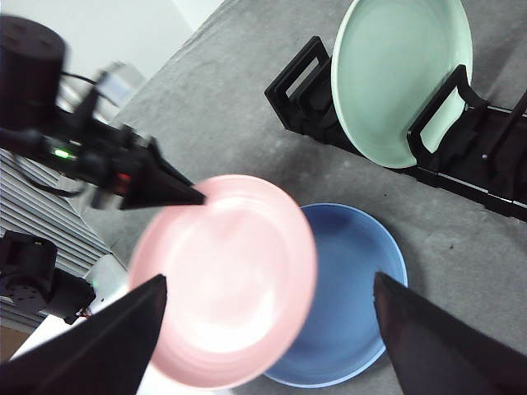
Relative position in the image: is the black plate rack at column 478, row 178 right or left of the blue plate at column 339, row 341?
Right

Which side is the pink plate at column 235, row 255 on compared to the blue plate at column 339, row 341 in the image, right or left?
Left

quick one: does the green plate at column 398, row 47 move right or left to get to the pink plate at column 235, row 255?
Left

